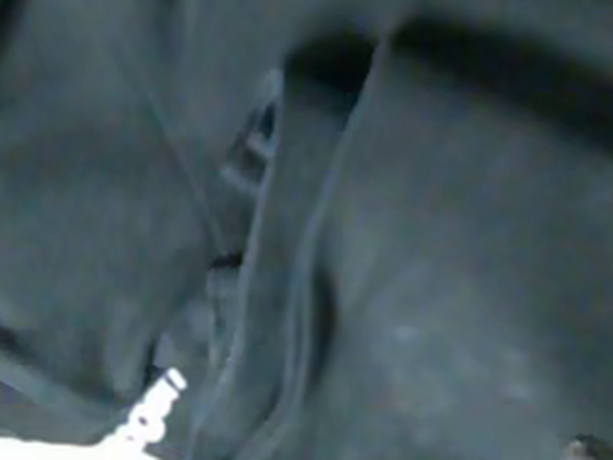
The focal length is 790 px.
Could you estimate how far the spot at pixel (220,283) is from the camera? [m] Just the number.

0.193

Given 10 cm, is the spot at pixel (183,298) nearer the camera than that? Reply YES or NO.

NO

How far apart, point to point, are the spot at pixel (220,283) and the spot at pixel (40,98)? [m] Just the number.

0.068

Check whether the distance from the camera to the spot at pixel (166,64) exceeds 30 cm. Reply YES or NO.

NO

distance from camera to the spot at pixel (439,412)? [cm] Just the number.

18.8

